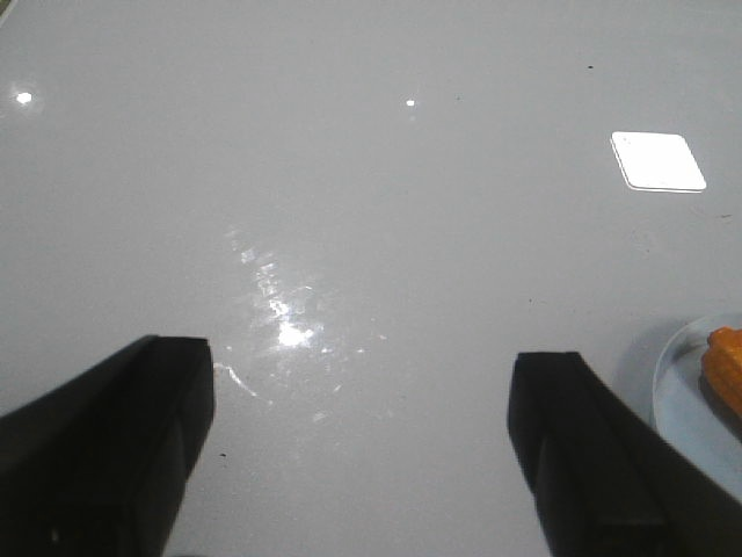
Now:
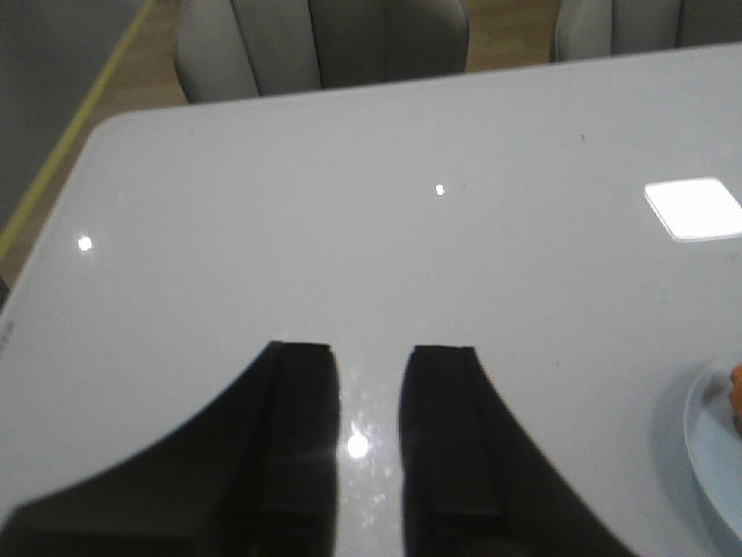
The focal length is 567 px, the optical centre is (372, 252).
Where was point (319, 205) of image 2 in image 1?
[286, 98]
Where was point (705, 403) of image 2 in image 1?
[674, 360]
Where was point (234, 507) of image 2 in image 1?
on the gripper
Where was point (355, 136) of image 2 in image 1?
[333, 24]
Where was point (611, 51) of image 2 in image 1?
out of view
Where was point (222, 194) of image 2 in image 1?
[173, 69]
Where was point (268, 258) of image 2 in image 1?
[222, 150]
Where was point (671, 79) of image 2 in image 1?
[679, 14]
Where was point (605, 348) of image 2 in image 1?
[579, 293]
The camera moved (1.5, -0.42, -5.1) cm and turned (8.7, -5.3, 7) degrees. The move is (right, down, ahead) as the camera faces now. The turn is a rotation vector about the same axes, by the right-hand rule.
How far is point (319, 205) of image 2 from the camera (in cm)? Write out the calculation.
Match in image 1: (286, 98)
Lens distortion: small
Corrected for the turn = (286, 98) rotated by (-8.7, 5.3, -7) degrees = (328, 196)
Disparity in x = 328 - 319 = 9 px, too small to triangulate
Depth by eye ≈ 62.3 cm
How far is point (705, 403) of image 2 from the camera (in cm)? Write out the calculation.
Match in image 1: (674, 360)
Lens distortion: small
Corrected for the turn = (674, 360) rotated by (-8.7, 5.3, -7) degrees = (776, 416)
Disparity in x = 776 - 705 = 71 px
Pixels from centre = 776 - 372 = 404 px
Depth = (focal length × move right - pixels from centre × move ahead) / disparity = (567 × 1.5 - 404 × (-5.1)) / 71 = (850.5 - (-2060.4)) / 71 = 2910.9 / 71 = 41.0 cm
